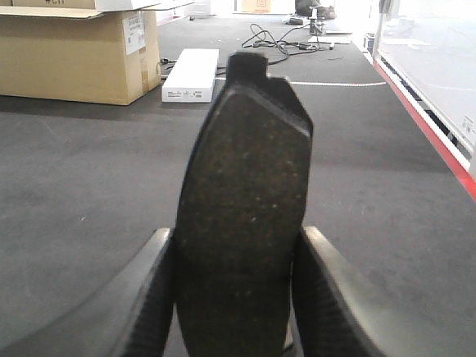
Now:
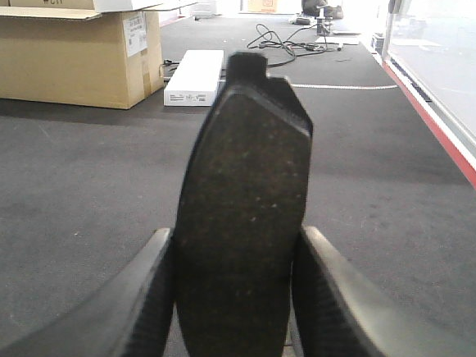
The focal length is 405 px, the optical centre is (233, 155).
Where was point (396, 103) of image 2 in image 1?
[384, 99]
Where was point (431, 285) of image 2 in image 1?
[411, 260]
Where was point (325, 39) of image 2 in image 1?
[318, 39]
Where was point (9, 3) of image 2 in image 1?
[11, 3]
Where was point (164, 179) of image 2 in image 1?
[164, 169]
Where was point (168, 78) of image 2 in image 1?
[165, 76]
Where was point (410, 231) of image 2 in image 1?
[394, 214]
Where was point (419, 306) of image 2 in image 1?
[400, 278]
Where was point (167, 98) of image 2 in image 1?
[165, 94]
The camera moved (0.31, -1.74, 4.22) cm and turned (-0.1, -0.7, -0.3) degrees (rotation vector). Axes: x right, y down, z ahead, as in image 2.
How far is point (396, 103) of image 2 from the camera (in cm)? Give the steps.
In image 1: (384, 99)
Lens distortion: small
Without the rotation = (384, 99) rotated by (0.1, 0.7, 0.3) degrees = (390, 99)
Shift in x = 390 − 396 = -6 px, too small to triangulate
Estimated depth ≈ 113.6 cm
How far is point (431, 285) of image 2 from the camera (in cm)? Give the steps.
In image 1: (411, 260)
Lens distortion: small
Without the rotation = (411, 260) rotated by (0.1, 0.7, 0.3) degrees = (416, 261)
Shift in y = 261 − 285 = -24 px
Pixels from centre = 261 − 155 = 106 px
Depth = (focal length × move down − pixels from centre × move ahead) / shift = (405 × (-1.74) − 106 × 4.22) / (-24) = (-704.7 − 447.32) / (-24) = -1152.02 / (-24) = 48.0 cm
